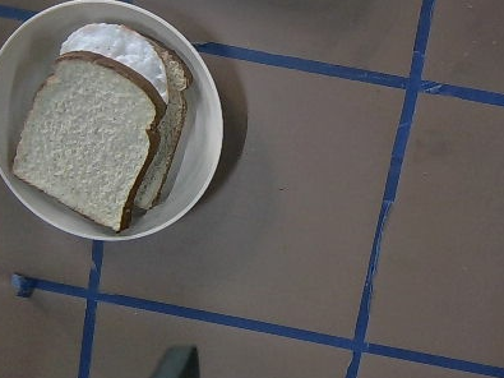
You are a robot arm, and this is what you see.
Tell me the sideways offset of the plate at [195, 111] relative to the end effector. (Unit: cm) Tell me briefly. That's 12.8 cm left.
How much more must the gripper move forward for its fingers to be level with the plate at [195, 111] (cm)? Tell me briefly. 34.7 cm in the pointing direction.
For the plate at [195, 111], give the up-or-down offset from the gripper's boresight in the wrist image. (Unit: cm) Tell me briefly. Approximately 4.5 cm up.
